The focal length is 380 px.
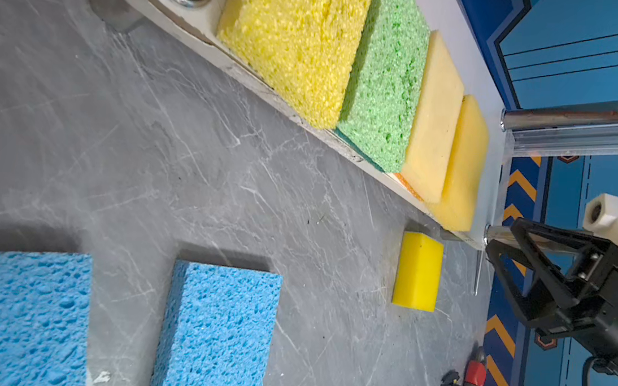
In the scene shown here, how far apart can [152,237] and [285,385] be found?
0.531ft

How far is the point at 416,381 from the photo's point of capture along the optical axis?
48.7 centimetres

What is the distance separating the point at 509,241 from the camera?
426 millimetres

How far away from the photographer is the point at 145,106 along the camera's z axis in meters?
0.232

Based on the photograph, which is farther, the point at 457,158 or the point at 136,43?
the point at 457,158

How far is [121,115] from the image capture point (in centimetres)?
22.3

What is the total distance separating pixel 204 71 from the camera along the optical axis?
0.258m

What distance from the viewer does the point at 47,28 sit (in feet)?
0.659

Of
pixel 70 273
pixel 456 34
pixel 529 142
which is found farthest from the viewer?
pixel 529 142

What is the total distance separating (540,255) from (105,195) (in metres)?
0.318

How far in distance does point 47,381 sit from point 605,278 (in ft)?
1.203

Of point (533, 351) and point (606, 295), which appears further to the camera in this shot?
point (533, 351)

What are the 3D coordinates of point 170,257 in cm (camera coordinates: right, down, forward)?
(-8.1, 3.8, 24.1)

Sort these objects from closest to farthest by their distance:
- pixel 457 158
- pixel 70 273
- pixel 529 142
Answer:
pixel 70 273 → pixel 457 158 → pixel 529 142

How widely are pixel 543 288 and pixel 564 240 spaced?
0.222 ft

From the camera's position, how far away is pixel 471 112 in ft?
1.187

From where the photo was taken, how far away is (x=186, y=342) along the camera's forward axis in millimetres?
229

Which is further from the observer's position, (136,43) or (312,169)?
(312,169)

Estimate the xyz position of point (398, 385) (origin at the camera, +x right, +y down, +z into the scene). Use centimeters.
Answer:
(11.4, 23.0, 45.0)

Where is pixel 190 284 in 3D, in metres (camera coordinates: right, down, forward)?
(-0.067, 0.051, 0.231)

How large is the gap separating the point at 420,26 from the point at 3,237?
0.276 meters

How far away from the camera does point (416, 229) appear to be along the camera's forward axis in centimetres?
47.3

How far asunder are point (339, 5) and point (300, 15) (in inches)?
1.36
